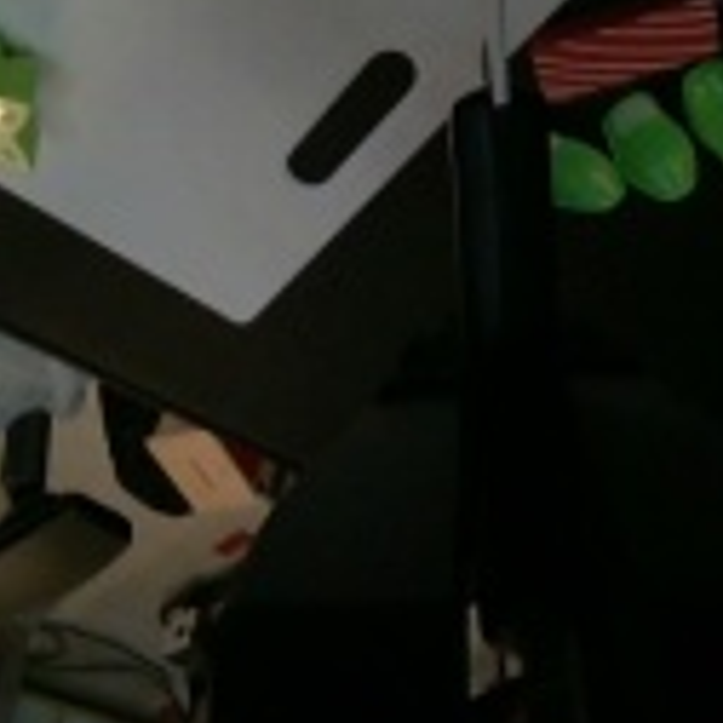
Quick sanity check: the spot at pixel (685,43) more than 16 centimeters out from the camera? yes
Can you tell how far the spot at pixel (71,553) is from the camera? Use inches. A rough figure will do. 35 inches
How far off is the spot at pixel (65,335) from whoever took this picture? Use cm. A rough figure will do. 53 centimeters
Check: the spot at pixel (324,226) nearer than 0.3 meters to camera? no
